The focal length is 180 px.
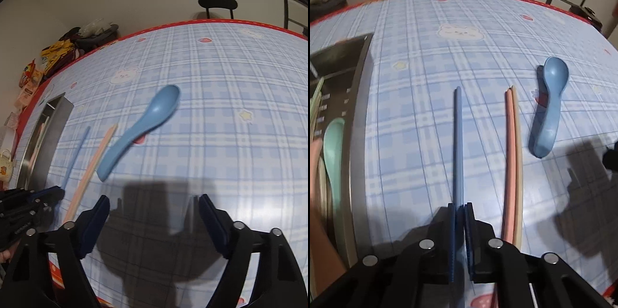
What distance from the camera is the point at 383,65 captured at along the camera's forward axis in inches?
6.91

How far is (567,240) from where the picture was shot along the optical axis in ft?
0.415

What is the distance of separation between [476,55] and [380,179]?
175 millimetres

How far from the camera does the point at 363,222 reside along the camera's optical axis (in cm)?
10.3

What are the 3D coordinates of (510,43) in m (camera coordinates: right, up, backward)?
(0.069, 0.164, -0.221)

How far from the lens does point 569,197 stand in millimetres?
142

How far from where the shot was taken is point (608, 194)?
0.491 ft

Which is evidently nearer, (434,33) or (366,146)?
(366,146)

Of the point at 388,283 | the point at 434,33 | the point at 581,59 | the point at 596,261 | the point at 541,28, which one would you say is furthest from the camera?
the point at 541,28

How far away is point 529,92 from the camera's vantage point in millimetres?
183

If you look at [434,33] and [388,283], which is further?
[434,33]

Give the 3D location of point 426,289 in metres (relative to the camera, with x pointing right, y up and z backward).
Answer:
(-0.027, -0.098, -0.101)

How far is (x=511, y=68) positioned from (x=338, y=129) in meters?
0.194

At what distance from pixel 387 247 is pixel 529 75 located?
0.230 meters

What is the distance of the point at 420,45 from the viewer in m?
0.196

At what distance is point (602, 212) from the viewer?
0.461ft

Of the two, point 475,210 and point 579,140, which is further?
point 579,140

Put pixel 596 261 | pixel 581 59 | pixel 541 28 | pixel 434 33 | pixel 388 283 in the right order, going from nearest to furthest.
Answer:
pixel 388 283, pixel 596 261, pixel 434 33, pixel 581 59, pixel 541 28

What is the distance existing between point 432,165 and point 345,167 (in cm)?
6.7

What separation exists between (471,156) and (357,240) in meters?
0.104

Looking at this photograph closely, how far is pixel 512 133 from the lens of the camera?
0.506 ft

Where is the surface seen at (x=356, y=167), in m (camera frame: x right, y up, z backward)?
(-0.073, -0.008, -0.107)

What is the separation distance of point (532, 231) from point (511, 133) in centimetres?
8.6
